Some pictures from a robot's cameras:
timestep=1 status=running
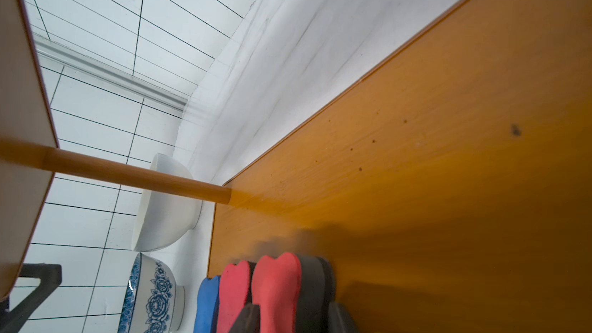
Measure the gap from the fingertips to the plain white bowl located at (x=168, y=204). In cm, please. Around 23.6 cm, I'd say.
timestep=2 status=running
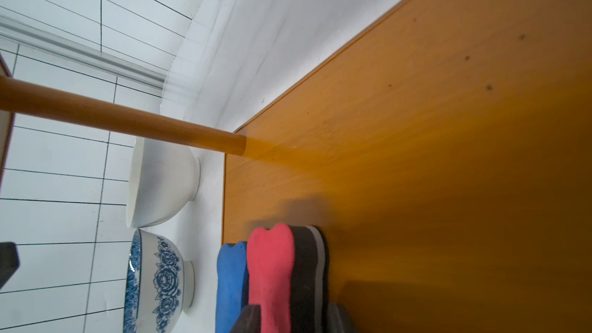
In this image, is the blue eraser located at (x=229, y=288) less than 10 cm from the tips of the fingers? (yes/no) Yes
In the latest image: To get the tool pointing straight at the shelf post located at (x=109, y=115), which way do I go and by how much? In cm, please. The move is 10.7 cm left and 5.8 cm up.
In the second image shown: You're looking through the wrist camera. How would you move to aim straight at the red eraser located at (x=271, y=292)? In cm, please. 0.9 cm left and 1.2 cm up, roughly.
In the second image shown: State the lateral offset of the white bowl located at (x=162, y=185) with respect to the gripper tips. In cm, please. Close to 13.9 cm left.
